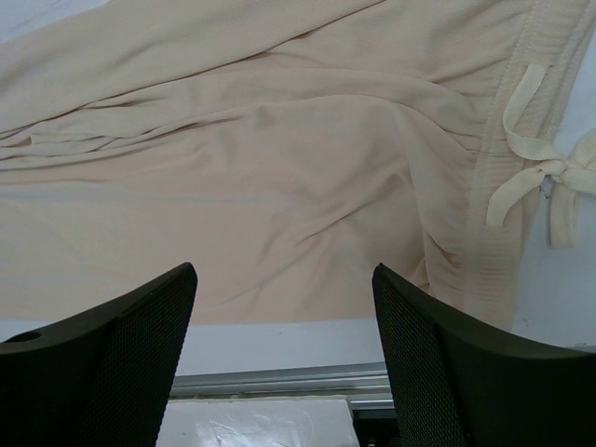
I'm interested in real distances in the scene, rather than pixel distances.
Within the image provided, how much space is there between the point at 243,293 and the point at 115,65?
0.229 m

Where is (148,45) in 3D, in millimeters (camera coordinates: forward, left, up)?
(291, 121, 148)

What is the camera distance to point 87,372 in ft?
0.237

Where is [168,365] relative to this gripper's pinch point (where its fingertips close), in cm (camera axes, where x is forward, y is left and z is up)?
(-3.2, 3.6, -2.8)

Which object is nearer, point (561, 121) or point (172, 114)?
point (561, 121)

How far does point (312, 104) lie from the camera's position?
27.0cm

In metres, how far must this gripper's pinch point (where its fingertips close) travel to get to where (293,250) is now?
0.170

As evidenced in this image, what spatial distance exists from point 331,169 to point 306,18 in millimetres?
108

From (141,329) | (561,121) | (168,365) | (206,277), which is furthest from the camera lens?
(206,277)

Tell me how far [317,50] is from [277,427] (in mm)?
363

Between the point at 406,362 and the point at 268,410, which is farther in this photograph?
the point at 268,410

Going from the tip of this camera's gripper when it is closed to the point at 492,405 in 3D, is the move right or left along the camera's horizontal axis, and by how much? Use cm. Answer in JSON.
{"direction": "right", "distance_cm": 3.8}

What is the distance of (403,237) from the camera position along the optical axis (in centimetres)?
28.7

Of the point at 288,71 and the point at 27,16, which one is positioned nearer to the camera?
the point at 288,71

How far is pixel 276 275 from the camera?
332mm

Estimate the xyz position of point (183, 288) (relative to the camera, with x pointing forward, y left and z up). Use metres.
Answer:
(0.132, 0.042, -0.021)

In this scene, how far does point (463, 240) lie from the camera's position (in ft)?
0.808

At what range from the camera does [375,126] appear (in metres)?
0.264

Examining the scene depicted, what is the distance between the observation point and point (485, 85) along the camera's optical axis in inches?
9.36

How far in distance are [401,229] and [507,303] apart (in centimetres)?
8.8

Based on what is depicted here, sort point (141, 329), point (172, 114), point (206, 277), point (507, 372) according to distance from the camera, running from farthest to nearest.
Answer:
point (206, 277) → point (172, 114) → point (141, 329) → point (507, 372)

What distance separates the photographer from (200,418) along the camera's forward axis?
418 mm

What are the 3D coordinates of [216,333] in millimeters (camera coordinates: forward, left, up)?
(376, 84, -108)

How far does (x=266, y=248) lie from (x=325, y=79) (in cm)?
14.8

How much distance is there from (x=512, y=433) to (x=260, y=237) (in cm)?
27.7

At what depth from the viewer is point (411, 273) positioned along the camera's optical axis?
0.292 m

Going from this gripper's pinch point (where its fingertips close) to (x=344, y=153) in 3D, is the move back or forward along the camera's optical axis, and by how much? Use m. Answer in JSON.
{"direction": "forward", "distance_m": 0.129}
